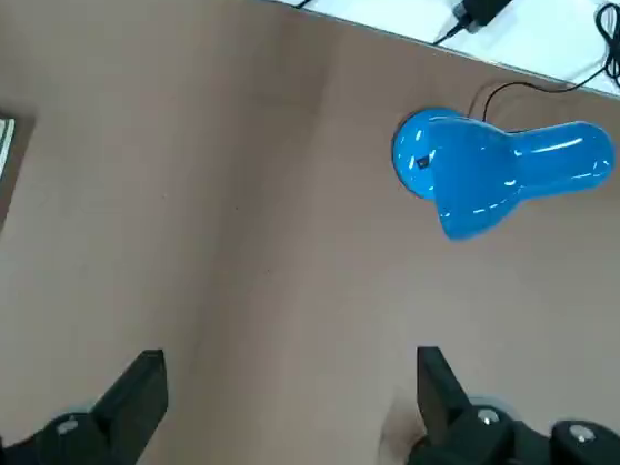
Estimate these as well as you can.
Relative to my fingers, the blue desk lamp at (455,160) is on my right.
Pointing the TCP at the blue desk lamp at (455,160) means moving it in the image up.
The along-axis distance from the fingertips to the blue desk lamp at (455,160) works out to 7 inches.
